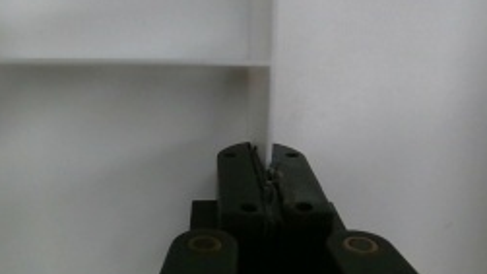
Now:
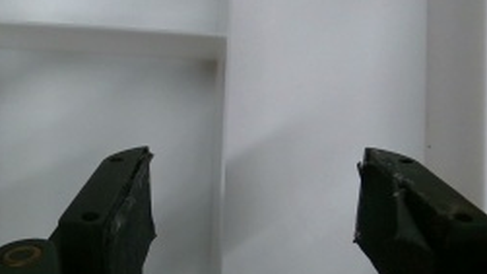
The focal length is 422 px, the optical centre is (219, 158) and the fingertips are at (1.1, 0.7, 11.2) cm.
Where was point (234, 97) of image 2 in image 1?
[277, 125]
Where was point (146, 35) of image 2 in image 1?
[159, 66]
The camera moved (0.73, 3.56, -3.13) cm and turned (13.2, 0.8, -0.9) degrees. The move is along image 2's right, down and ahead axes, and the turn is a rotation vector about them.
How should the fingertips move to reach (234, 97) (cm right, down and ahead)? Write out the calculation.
Same point in image 1: (277, 125)
Lens distortion: small
With the camera's turn undone = (277, 125) rotated by (-13.2, -0.8, 0.9) degrees = (271, 224)
Disparity in y = 224 - 97 = 127 px
Pixels from centre = 224 - 158 = 66 px
Depth = (focal length × move down - pixels from centre × move ahead) / disparity = (422 × 3.56 - 66 × (-3.13)) / 127 = (1502.32 - (-206.58)) / 127 = 1708.9 / 127 = 13.5 cm
Right of the camera = (x - centre x) × depth / focal length = (234 - 219) × 13.5 / 422 = 0.5 cm
Down from the camera = (y - centre y) × depth / focal length = (97 - 158) × 13.5 / 422 = -2.0 cm
Offset = (right, down, depth) - fingertips = (0.5, -2.0, 13.5) - (1.1, 0.7, 11.2) = (-0.6, -2.7, 2.3) cm
Between the fingers? no
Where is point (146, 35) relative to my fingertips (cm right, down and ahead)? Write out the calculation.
Same point in image 1: (159, 66)
Lens distortion: small
With the camera's turn undone = (159, 66) rotated by (-13.2, -0.8, 0.9) degrees = (155, 164)
Disparity in y = 164 - 35 = 129 px
Pixels from centre = 164 - 158 = 6 px
Depth = (focal length × move down - pixels from centre × move ahead) / disparity = (422 × 3.56 - 6 × (-3.13)) / 129 = (1502.32 - (-18.78)) / 129 = 1521.1 / 129 = 11.8 cm
Right of the camera = (x - centre x) × depth / focal length = (146 - 219) × 11.8 / 422 = -2.0 cm
Down from the camera = (y - centre y) × depth / focal length = (35 - 158) × 11.8 / 422 = -3.4 cm
Offset = (right, down, depth) - fingertips = (-2.0, -3.4, 11.8) - (1.1, 0.7, 11.2) = (-3.1, -4.1, 0.6) cm
Between the fingers? no
